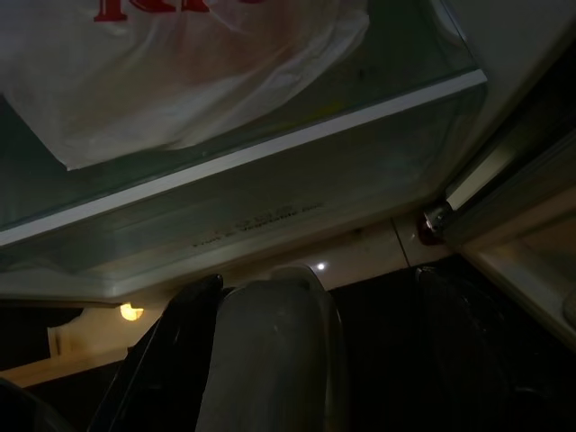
point (449, 147) depth value (inches): 14
point (146, 173) depth value (inches): 11
point (553, 158) depth value (inches): 9
point (108, 58) depth value (inches): 8
point (157, 143) depth value (inches): 10
point (220, 73) depth value (inches): 9
measured depth of point (27, 70) (inches): 8
